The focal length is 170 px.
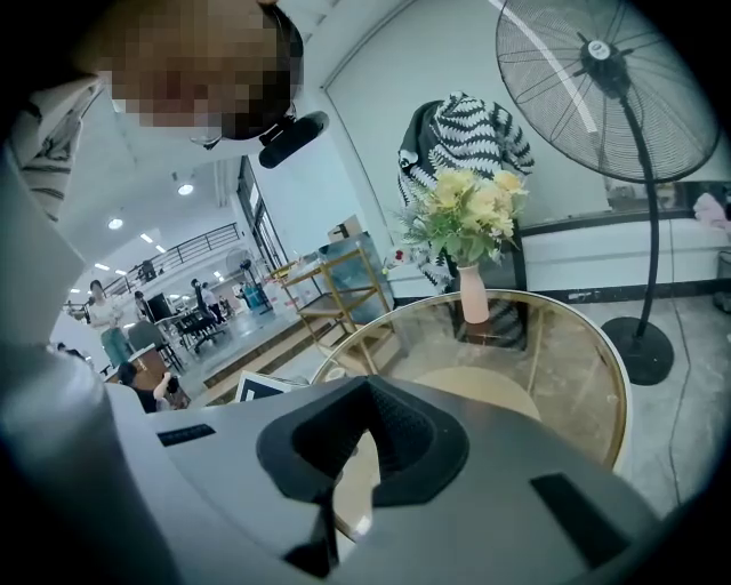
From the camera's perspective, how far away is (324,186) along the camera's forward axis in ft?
5.397

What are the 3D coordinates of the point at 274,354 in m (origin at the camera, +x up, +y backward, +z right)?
(-0.612, -1.485, -0.877)

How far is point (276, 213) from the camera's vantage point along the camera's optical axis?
2.708 meters

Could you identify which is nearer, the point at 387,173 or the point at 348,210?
the point at 387,173

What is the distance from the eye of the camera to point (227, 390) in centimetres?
112.4

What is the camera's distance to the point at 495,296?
0.412 metres

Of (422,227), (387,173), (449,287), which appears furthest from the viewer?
(387,173)

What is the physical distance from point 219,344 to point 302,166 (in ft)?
8.482

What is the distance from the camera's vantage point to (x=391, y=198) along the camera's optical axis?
1441 millimetres

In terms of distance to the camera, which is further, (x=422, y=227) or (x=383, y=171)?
(x=383, y=171)

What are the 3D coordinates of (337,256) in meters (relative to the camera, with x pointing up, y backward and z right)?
(0.263, -1.287, -0.218)

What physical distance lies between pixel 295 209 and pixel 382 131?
159.5cm

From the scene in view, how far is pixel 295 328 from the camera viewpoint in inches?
72.59

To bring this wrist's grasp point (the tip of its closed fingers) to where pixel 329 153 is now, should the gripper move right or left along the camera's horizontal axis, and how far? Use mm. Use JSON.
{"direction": "left", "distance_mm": 349}

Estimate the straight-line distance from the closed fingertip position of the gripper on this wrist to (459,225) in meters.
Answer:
0.255

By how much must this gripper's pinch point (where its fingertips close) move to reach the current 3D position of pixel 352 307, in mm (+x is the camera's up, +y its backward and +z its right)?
(-23, -666, -55)

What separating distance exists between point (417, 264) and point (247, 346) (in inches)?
74.07

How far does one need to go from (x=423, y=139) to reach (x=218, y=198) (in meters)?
7.169

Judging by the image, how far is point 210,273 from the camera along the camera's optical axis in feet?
15.826

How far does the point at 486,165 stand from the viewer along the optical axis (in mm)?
408

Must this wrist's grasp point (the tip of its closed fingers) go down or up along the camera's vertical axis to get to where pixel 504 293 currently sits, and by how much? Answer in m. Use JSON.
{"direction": "up", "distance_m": 0.047}

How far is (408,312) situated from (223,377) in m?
1.892

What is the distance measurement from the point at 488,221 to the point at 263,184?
3.699m

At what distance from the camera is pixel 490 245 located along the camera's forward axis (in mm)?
243

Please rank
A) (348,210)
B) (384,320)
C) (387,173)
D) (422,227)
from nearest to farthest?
1. (422,227)
2. (384,320)
3. (387,173)
4. (348,210)

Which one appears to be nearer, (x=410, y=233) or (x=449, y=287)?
(x=410, y=233)

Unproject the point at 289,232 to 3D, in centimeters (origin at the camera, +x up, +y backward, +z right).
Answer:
(99.1, -269.4, -129.6)
